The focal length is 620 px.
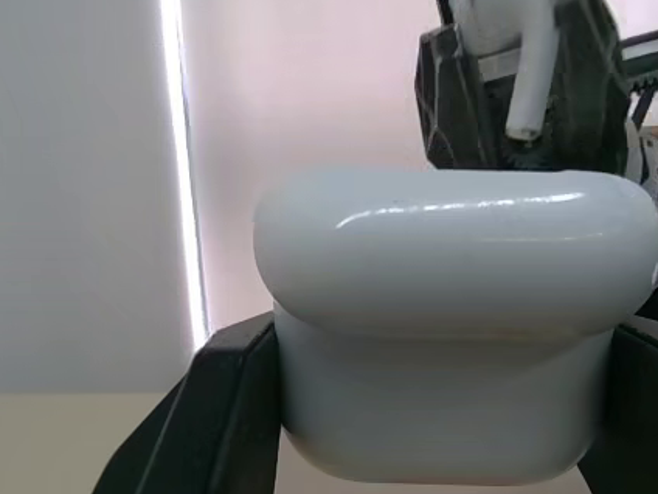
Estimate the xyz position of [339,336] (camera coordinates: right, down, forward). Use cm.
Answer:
(0.1, 1.2, 8.4)

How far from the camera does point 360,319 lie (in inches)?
3.00

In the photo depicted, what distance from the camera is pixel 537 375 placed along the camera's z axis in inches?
3.21

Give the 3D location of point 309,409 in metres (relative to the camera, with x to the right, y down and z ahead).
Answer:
(-0.003, 0.024, 0.088)

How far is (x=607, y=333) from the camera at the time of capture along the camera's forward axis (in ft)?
0.271

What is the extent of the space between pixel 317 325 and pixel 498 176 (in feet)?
0.099

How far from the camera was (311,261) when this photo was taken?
0.075m

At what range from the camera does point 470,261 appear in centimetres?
7.2

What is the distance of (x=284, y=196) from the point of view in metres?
0.080

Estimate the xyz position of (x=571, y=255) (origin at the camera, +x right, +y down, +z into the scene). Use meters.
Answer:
(0.029, 0.001, 0.070)

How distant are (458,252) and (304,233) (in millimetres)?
19

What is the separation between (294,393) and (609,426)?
0.154ft

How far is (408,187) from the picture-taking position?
3.04 inches

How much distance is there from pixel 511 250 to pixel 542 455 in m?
0.034

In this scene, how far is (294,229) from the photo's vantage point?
77 millimetres

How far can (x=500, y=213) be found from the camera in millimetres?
73

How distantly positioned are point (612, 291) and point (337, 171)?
3.8cm

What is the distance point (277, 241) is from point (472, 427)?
38mm
